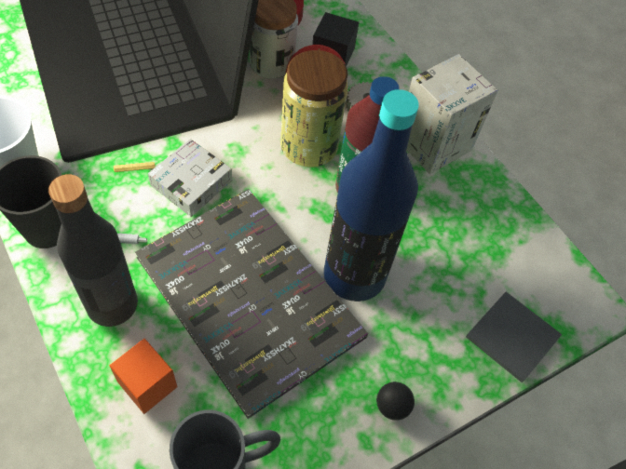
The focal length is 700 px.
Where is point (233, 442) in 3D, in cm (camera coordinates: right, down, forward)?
(-7.9, 20.7, 68.9)

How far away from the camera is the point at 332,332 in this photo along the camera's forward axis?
784 millimetres

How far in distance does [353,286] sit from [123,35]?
520 mm

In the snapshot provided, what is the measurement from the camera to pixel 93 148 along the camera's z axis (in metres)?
0.895

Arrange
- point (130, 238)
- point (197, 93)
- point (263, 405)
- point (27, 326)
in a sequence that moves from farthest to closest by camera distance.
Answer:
point (27, 326) > point (197, 93) > point (130, 238) > point (263, 405)

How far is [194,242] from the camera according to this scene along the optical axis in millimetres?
831

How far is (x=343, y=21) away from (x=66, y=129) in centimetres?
41.2

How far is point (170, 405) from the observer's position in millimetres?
741

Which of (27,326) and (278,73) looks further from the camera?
(27,326)

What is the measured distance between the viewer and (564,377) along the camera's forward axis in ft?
5.117

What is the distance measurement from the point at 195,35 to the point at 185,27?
2.3 cm

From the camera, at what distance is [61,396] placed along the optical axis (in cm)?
144.7

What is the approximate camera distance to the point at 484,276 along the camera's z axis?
853mm

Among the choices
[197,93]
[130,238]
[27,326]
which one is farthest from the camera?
[27,326]

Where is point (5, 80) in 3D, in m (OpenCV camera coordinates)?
(-0.432, -0.217, 0.960)

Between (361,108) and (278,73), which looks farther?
(278,73)

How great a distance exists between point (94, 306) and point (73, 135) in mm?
278

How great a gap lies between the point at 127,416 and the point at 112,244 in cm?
19.3

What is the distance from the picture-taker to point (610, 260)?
5.667 feet

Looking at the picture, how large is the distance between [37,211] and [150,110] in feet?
0.820

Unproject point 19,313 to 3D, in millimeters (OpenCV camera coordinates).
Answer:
(-660, 177, 1536)

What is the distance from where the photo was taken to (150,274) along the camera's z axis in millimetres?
805

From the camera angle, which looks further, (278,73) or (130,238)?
(278,73)
